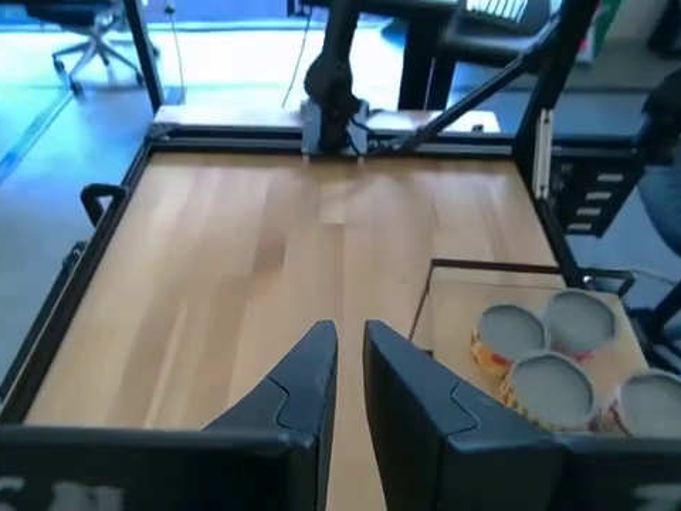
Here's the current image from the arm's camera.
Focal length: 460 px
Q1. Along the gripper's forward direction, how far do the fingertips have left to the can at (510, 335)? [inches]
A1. 10.7 in

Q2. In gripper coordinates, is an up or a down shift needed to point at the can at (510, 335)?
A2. down

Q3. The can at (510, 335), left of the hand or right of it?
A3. right

